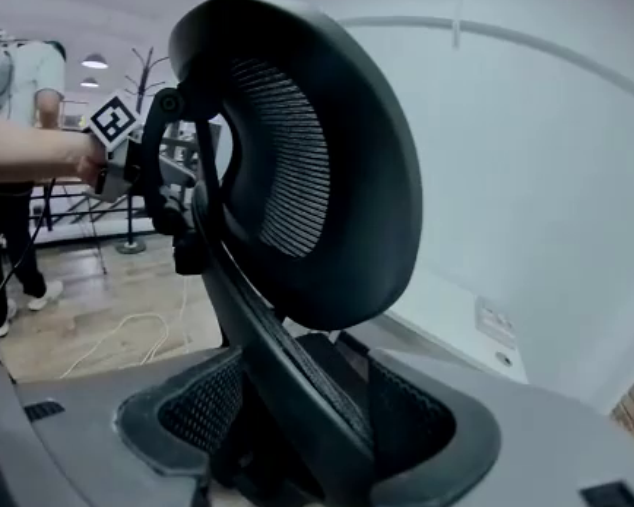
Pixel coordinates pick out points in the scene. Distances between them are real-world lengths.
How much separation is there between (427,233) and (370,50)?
1201 mm

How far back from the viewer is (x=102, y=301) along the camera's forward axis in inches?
42.06

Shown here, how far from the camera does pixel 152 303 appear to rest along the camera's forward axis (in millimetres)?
1262

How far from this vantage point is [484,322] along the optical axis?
0.716 metres

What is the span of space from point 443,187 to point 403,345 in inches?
32.93

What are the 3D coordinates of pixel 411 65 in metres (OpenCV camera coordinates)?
(0.563, -1.075, 0.978)

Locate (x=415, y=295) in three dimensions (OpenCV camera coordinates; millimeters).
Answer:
(385, 167, 824)

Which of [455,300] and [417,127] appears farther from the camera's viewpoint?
[417,127]

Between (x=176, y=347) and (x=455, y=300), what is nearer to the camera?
(x=455, y=300)

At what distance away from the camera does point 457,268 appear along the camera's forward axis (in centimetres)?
108.2

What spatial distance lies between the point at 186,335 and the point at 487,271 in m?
1.723

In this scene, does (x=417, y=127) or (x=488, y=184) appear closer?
(x=488, y=184)

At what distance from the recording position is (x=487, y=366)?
21.19 inches

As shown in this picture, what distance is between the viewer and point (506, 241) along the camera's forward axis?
92.3cm

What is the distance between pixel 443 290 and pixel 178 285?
176.4 centimetres

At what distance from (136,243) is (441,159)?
8.262 feet

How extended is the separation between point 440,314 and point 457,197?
2.113 ft

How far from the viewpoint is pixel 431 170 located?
1.071 m

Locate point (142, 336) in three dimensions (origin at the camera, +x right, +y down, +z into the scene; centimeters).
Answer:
(-99.3, 49.5, 101.6)

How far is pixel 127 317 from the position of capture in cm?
107.3

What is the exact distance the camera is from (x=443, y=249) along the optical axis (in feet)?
3.643
